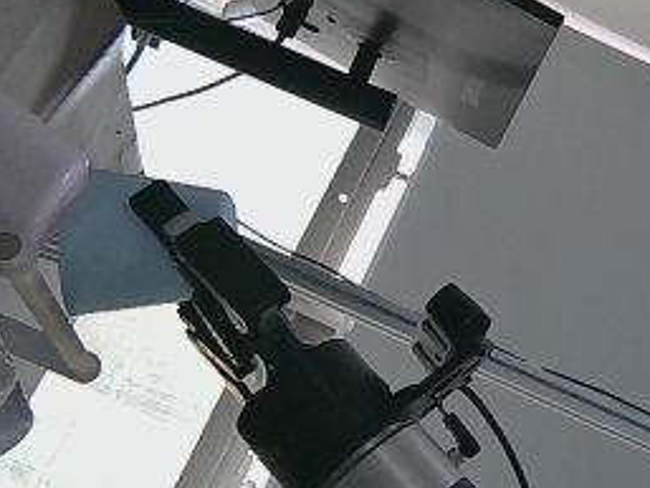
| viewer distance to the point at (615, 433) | 1.32 metres. |
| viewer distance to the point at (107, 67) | 1.06 metres. |
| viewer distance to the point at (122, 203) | 0.63 metres. |
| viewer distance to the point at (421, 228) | 2.65 metres. |
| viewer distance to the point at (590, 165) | 2.70 metres. |
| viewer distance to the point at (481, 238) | 2.64 metres. |
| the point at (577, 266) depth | 2.63 metres. |
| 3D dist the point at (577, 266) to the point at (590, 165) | 0.25 metres. |
